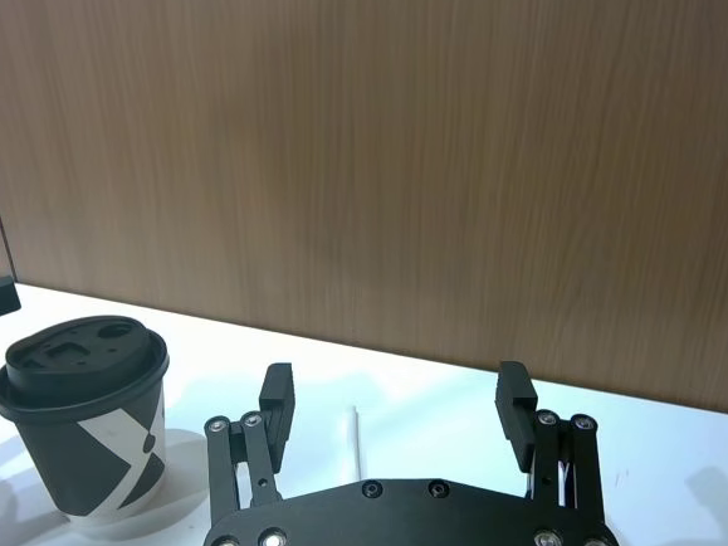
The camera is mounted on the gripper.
What's the distance to pixel (x=617, y=166) from the camera position? Roughly is fine.
Answer:
About 35 cm
Estimate the true distance between pixel (x=524, y=200) and pixel (x=336, y=447). Roughly is fine.
Answer:
About 23 cm
Depth check: which is nearer the camera, pixel (x=161, y=279) or pixel (x=524, y=200)?
Answer:
Pixel (x=524, y=200)
